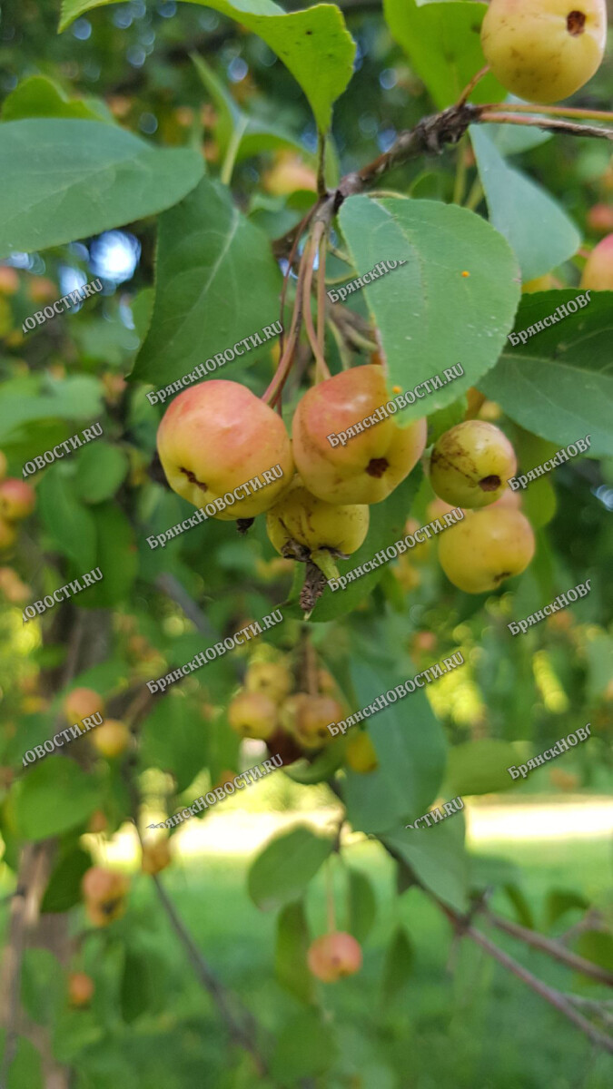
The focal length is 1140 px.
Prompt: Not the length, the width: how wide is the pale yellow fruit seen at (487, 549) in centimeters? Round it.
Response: roughly 2 centimetres

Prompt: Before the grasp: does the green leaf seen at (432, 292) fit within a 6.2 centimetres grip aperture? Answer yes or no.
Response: Yes.

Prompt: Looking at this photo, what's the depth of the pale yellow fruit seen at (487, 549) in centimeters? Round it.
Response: Close to 25 centimetres.

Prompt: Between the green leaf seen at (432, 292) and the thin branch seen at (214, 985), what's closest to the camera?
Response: The green leaf is in front.

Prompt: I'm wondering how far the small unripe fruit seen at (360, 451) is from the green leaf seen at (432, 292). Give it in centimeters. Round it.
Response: 3 centimetres

